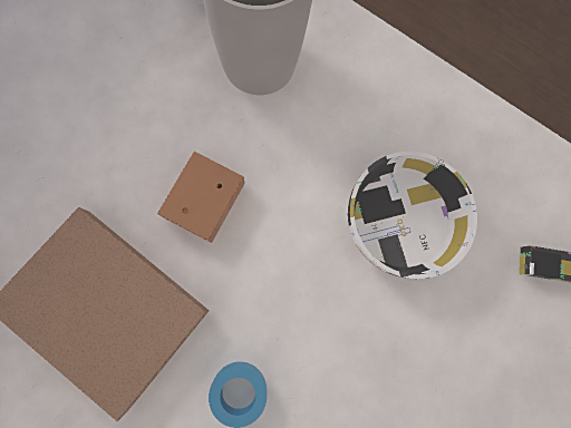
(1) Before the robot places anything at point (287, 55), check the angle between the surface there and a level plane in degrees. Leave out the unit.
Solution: 87
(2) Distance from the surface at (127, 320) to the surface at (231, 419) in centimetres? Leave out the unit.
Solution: 13
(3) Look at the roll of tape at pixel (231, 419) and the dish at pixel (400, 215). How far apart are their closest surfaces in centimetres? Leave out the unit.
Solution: 15
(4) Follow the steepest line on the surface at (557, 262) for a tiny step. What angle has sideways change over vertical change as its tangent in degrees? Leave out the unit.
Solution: 90
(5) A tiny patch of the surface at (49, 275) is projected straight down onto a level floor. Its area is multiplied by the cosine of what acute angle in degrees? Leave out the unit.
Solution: 0
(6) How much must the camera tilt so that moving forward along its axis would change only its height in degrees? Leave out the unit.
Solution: 10
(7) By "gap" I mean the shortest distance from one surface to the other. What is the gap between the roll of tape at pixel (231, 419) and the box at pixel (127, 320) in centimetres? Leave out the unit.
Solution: 4
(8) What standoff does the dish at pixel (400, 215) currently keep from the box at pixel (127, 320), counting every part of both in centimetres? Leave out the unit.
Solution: 15
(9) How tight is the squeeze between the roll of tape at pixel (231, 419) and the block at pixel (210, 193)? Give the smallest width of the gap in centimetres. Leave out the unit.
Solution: 12
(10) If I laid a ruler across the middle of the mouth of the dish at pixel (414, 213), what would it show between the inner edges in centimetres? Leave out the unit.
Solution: 12
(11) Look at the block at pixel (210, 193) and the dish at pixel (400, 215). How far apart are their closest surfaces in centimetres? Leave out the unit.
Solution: 10
